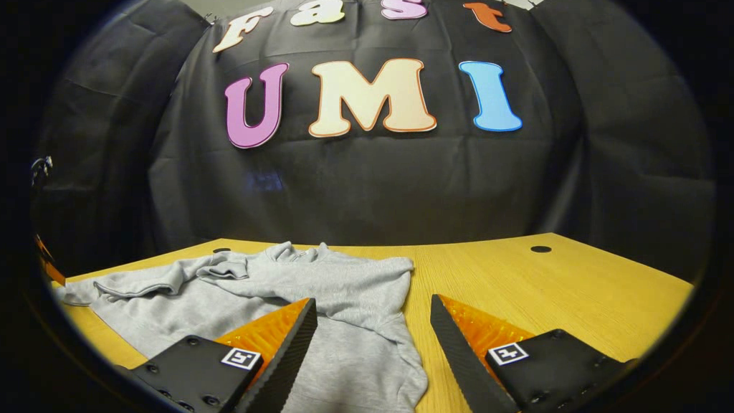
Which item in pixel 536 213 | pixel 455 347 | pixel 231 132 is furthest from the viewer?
pixel 231 132

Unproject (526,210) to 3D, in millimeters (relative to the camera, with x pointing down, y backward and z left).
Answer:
(19, -590, -489)

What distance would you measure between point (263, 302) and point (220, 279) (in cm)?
12.8

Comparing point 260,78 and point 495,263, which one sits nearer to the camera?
point 495,263

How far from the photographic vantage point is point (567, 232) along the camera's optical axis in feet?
1.88

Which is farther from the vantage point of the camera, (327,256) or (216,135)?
(216,135)

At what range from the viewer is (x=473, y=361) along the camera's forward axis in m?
0.07

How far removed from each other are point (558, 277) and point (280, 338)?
1.458 feet

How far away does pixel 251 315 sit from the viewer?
0.826 ft

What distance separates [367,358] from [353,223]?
504mm

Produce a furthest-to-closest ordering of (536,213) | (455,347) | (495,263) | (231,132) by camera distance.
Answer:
1. (231,132)
2. (536,213)
3. (495,263)
4. (455,347)

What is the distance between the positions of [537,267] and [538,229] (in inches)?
12.31

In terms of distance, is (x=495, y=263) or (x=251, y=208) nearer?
(x=495, y=263)

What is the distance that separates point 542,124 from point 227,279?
96.3 cm

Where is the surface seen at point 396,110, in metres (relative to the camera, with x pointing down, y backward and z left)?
(-0.308, -0.603, -0.083)

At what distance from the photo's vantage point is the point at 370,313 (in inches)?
9.87

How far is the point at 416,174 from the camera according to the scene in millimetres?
619

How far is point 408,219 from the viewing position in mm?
640

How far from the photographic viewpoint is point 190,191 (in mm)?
740

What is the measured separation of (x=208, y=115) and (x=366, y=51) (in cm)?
66.5

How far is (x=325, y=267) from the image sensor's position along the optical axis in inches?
17.29

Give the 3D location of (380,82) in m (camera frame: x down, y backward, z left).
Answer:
(-0.420, -0.599, -0.037)

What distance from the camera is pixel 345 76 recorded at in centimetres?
60.8
